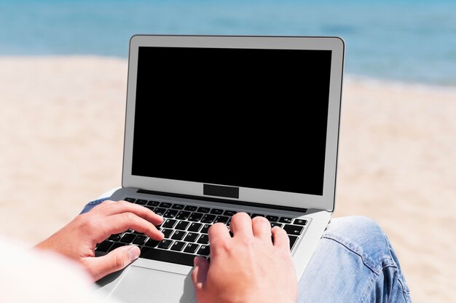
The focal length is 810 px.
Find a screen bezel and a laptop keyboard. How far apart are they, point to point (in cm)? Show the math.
Screen bezel: at (242, 44), depth ~ 122.2 cm
Laptop keyboard: at (187, 231), depth ~ 112.4 cm
Difference in the image plane ~ 28.5 cm
Depth difference = 122.2 - 112.4 = 9.8 cm
Distance = sqrt(difference in the image plane**2 + depth difference**2) = sqrt(28.5**2 + 9.8**2) = 30.1 cm
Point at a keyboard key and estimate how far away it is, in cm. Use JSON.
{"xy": [168, 256], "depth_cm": 106.7}
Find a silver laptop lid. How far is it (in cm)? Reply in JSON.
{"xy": [236, 118], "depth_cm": 123.1}
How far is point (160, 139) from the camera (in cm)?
126.8
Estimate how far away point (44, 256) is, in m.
1.020
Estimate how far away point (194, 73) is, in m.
1.251
